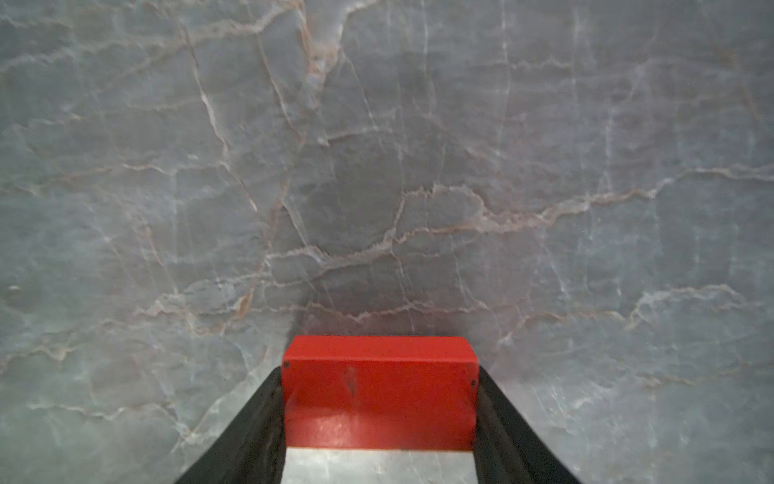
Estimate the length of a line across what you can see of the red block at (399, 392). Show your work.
True size ≈ 5.8 cm
Opposite edges: (283, 391), (477, 394)
Apparent size = sqrt((477 - 283)^2 + (394 - 391)^2) = 194 px
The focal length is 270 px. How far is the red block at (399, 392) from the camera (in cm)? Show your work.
Depth = focal length * true size / apparent size = 270 * 5.8 / 194 = 8.1 cm
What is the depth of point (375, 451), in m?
0.10
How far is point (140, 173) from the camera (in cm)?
9.1
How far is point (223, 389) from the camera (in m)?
0.10
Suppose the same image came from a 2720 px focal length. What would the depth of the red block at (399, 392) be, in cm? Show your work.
Depth = focal length * true size / apparent size = 2720 * 5.8 / 194 = 81.3 cm
